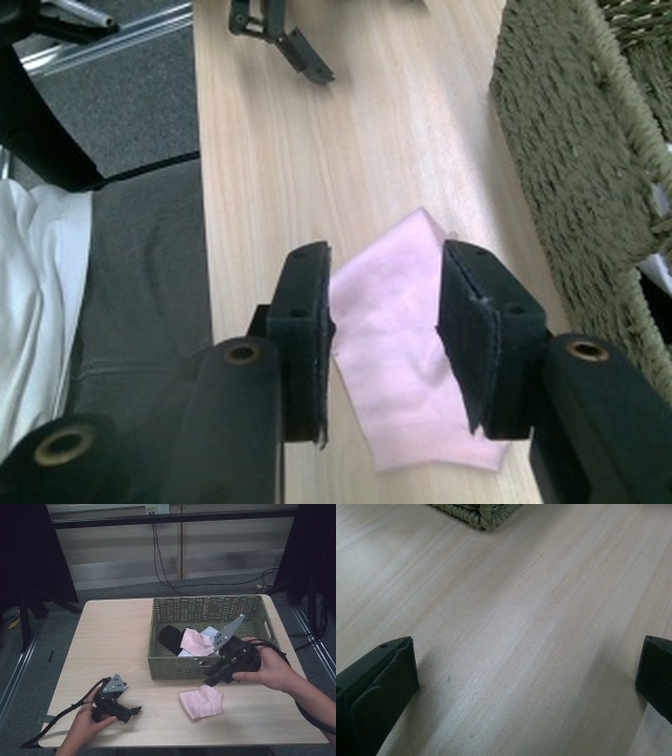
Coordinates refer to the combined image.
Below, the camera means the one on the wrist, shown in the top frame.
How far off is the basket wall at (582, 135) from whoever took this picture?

17.5 centimetres

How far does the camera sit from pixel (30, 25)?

37.0 centimetres

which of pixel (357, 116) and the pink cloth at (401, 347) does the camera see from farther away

pixel (357, 116)

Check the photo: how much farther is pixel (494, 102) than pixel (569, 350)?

21.1 centimetres

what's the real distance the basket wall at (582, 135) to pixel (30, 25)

41.7 centimetres

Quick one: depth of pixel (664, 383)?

15.6 centimetres

